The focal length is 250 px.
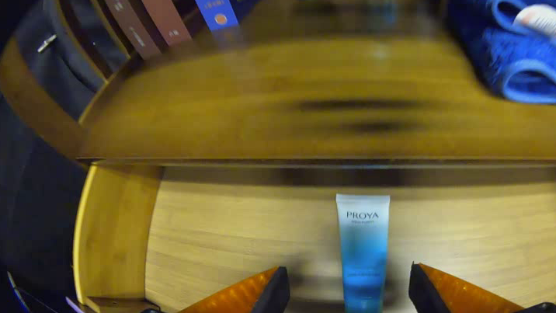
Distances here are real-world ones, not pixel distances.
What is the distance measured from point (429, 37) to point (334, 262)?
249mm

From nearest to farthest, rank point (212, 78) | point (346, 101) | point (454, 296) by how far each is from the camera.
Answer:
point (454, 296) < point (346, 101) < point (212, 78)

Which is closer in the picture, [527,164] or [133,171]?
[527,164]

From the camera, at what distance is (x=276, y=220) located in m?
0.242

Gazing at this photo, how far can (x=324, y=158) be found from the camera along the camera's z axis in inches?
5.24

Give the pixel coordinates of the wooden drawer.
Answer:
[114,229]

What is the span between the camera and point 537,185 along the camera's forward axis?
0.163m

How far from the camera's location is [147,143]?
190 mm

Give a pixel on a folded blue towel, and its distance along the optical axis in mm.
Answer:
(536, 46), 85 mm

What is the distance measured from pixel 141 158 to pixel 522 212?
354 millimetres

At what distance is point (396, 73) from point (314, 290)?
0.214 metres

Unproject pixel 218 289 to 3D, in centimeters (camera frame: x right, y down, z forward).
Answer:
(-6.9, 14.7, 21.9)

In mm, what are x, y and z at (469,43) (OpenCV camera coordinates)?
(143, -110, 142)

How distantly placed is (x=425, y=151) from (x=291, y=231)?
0.156 m

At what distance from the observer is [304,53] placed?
0.655 ft

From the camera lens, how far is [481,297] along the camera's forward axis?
66 mm

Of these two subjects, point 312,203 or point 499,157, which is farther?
point 312,203

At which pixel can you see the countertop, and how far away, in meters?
(280, 113), 0.162 meters

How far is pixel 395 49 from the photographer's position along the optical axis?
0.571 feet

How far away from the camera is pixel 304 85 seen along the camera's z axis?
174 mm
